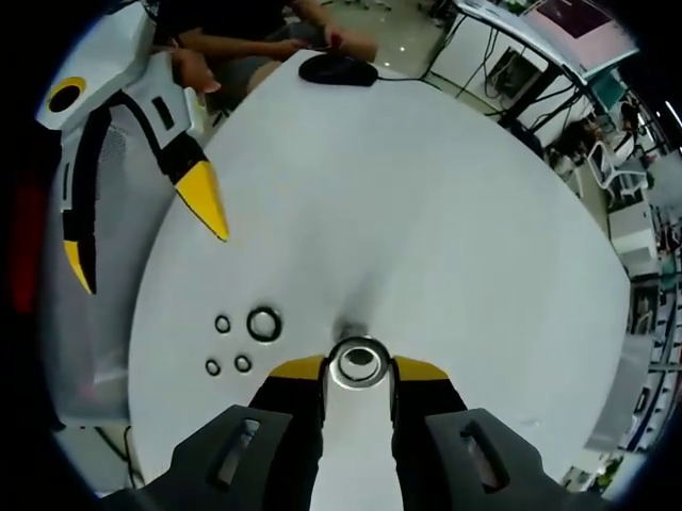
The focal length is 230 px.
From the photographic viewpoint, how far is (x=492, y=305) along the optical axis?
21.6 centimetres

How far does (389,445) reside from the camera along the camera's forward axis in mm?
181

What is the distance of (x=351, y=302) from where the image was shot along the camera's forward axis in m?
0.202

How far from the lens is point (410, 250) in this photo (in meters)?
0.215

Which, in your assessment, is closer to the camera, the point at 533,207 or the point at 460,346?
the point at 460,346

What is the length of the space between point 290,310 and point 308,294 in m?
0.022

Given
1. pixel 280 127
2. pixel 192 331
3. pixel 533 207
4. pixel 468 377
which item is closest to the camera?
pixel 192 331

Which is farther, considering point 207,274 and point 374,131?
point 374,131

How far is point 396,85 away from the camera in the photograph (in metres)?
0.253

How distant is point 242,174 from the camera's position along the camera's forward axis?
211 mm

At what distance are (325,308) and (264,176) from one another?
0.483 ft

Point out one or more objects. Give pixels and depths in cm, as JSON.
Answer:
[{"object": "large washer", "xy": [359, 345], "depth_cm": 12.3}]

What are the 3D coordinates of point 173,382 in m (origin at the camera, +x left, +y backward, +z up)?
(0.199, -0.167, -0.139)

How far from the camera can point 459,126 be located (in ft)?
0.826

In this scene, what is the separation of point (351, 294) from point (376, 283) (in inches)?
1.01

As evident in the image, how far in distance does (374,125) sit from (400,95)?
0.082 metres

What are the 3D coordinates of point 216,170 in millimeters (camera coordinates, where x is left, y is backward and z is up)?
(149, -209, 100)

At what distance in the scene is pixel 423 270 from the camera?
8.39 inches
